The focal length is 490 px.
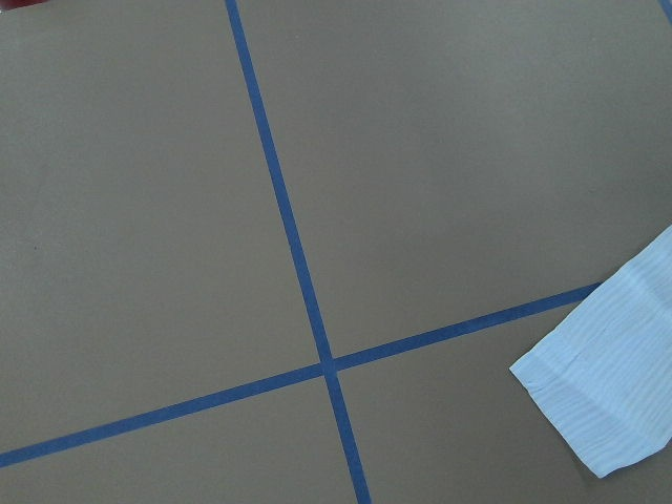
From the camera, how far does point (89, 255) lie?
16.01 inches

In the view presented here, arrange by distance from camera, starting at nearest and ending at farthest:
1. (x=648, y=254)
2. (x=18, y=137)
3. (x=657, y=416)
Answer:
1. (x=657, y=416)
2. (x=648, y=254)
3. (x=18, y=137)

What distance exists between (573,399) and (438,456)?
11.4 cm

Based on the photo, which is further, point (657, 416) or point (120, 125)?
point (120, 125)

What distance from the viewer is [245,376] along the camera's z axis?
0.385 m

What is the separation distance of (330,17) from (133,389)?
37.0cm

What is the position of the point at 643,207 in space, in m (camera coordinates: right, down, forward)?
(0.262, -0.041, 0.416)

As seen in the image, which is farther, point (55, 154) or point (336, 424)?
point (55, 154)

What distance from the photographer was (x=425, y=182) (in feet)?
1.384

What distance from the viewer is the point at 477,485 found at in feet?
1.202

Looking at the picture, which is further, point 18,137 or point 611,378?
point 18,137

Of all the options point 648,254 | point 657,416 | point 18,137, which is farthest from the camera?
point 18,137

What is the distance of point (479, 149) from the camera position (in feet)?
1.406

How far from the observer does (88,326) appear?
1.290ft

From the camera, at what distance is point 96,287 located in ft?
1.315

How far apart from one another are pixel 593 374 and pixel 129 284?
378 millimetres

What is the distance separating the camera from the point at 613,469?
36.3cm

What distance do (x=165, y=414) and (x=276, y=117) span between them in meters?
0.265

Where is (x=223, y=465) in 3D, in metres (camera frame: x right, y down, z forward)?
(-0.086, 0.160, 0.369)

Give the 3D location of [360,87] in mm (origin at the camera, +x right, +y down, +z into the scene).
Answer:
(22, -151, 442)

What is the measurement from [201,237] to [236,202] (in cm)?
4.3

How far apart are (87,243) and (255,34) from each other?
0.241 meters

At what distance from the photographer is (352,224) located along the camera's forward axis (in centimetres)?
41.3
